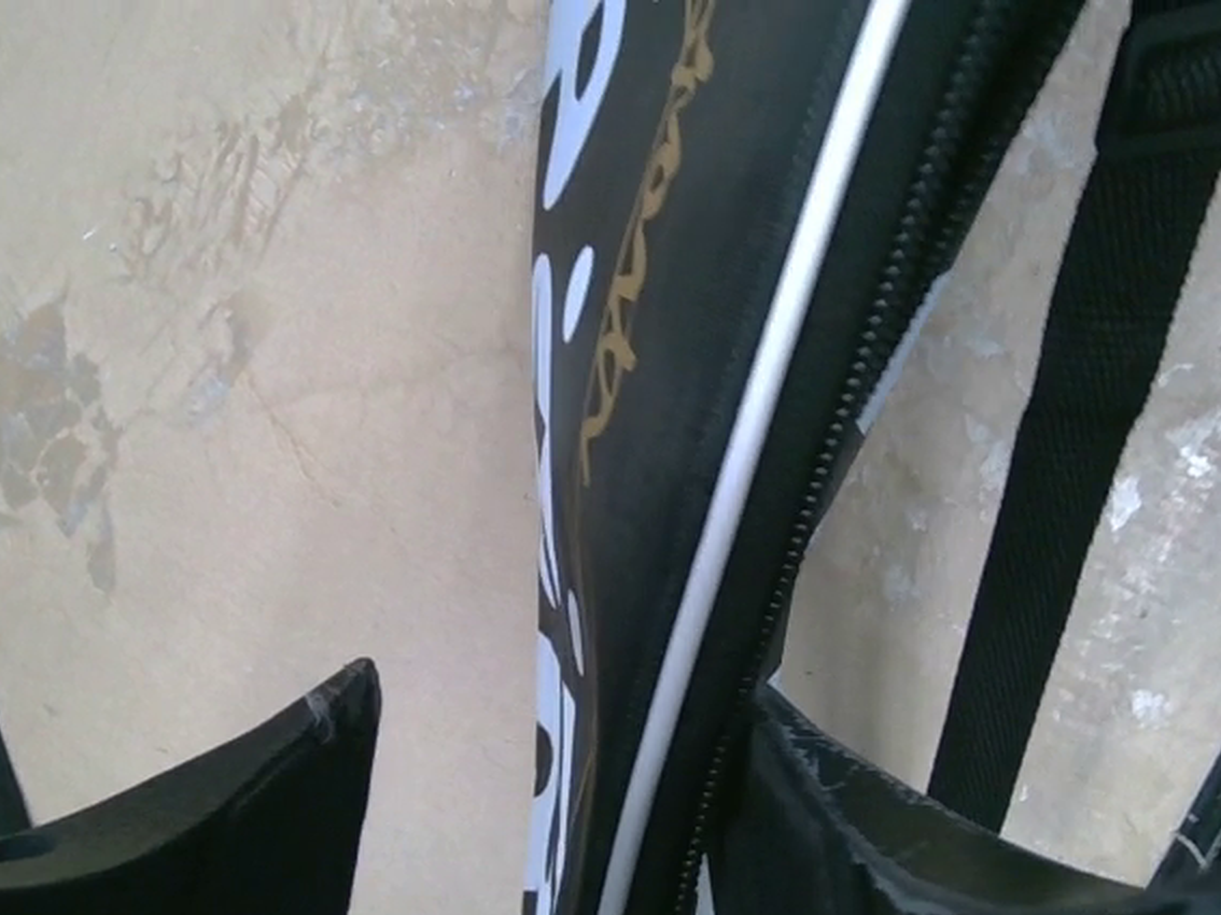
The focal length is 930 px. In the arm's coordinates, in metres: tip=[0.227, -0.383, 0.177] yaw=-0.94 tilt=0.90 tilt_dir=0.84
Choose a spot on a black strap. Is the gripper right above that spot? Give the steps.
Black strap: pixel (1211, 63)
Spot straight below the gripper: (701, 624)
Error right in the picture ≈ 0.087 m
Error up in the picture ≈ 0.077 m
Picture right, in the arm's axes = (cos(yaw), sin(yaw)) = (cos(-0.94), sin(-0.94)) = (0.590, -0.808)
Picture up, in the arm's axes = (-sin(yaw), cos(yaw)) = (0.808, 0.590)
Move = error right × picture right + error up × picture up = 0.087 × (0.590, -0.808) + 0.077 × (0.808, 0.590) = (0.114, -0.025) m
Target = tip + move = (0.227, -0.383) + (0.114, -0.025) = (0.341, -0.408) m
Distance to move = √(0.114² + (-0.025)²) = 0.117 m
Lined up (within 0.02 m)? 0.117 ≥ 0.02, so no
